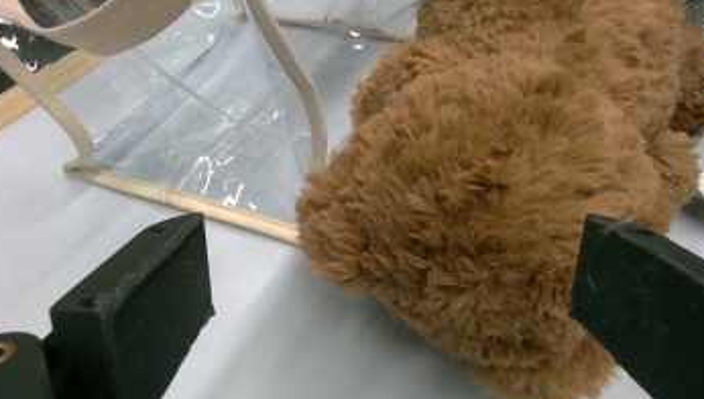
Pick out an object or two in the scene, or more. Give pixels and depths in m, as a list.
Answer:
- teddy bear (532, 165): 0.141 m

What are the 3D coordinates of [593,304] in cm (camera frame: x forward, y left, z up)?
(8.9, -4.9, -2.1)

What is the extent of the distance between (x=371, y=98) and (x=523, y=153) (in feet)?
0.46

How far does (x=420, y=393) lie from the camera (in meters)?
0.21

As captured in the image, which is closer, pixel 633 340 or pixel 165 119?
pixel 633 340

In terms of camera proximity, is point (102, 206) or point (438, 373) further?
point (102, 206)

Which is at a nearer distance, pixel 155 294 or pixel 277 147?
pixel 155 294

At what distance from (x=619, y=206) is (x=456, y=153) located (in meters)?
0.06

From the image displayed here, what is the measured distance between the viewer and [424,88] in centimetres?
18.1

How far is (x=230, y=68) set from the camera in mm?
398

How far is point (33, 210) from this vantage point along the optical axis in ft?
0.97

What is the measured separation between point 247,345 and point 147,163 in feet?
0.55

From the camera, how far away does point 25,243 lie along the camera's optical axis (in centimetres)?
27.9

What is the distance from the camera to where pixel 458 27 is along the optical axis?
0.773ft

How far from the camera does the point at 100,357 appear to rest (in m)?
0.06

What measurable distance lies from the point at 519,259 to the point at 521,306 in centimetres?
1.7

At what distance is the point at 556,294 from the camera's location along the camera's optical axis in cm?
14.0

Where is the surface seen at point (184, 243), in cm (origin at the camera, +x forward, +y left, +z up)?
(8.6, 3.3, -0.9)
